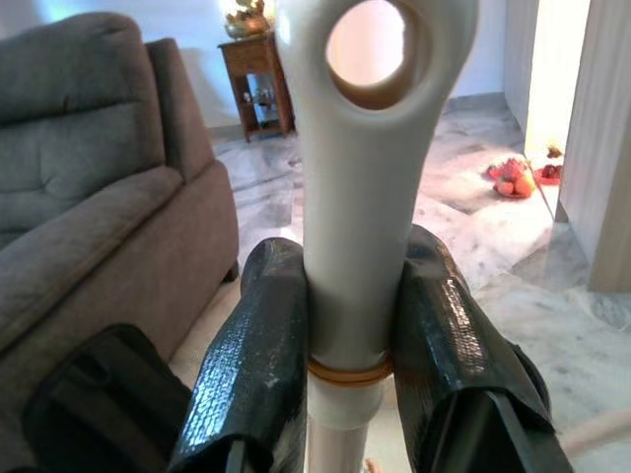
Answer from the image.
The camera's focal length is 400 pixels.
Point (316,267) appears at a camera distance of 7.8 cm.
The depth of point (386,267) is 7.7 cm.
Between the broom handle located at (360,196) and point (332,167), the distance is 0.7 cm.
Of point (388,247) and point (35,170), the one farther from the camera is point (35,170).
The broom handle located at (360,196) sits 6.6 cm from the camera.
The distance from point (386,267) to point (613,191) is 113.4 cm.
Point (517,298) lies at roughly 115.6 cm from the camera.
Out of point (332,167) and point (613,191), closest to the camera is point (332,167).
